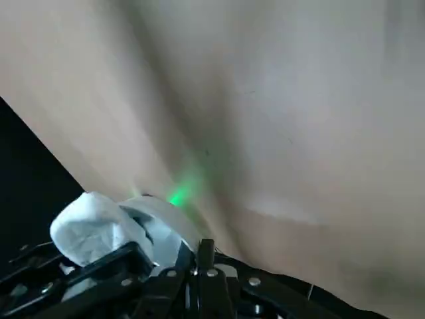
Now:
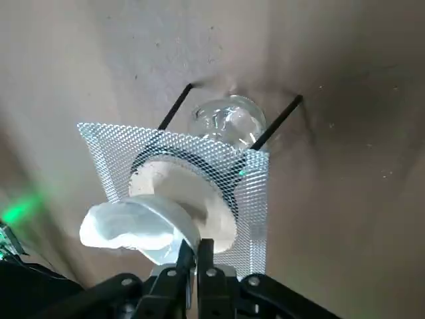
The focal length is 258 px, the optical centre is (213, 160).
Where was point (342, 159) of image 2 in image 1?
out of view
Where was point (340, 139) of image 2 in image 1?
out of view
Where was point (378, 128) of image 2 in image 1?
out of view
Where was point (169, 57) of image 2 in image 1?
out of view
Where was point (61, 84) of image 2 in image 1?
[296, 24]
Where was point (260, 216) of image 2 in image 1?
out of view
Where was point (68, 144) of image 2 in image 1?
[283, 102]
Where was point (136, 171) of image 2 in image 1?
out of view
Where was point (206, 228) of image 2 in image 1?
out of view
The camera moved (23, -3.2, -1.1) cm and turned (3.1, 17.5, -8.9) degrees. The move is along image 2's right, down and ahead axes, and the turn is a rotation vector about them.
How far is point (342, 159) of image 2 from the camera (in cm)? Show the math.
Same point in image 1: out of view, so can't triangulate
Depth: about 24.4 cm
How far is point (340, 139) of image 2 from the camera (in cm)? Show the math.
Same point in image 1: out of view, so can't triangulate
Depth: about 23.5 cm
